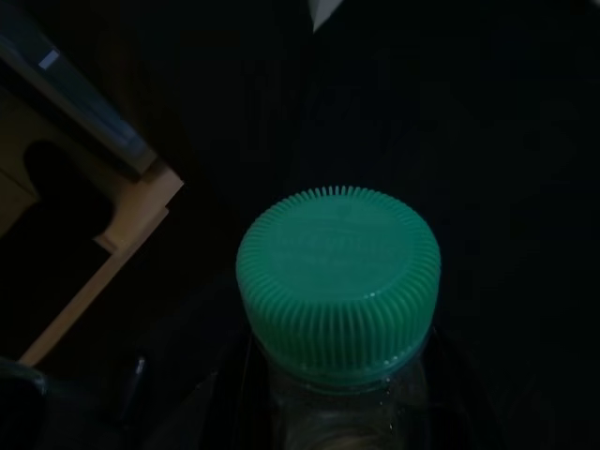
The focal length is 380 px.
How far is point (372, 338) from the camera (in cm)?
6.0
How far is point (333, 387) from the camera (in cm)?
6.5
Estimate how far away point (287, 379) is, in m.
0.07
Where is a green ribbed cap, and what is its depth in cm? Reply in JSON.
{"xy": [338, 264], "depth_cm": 6.5}
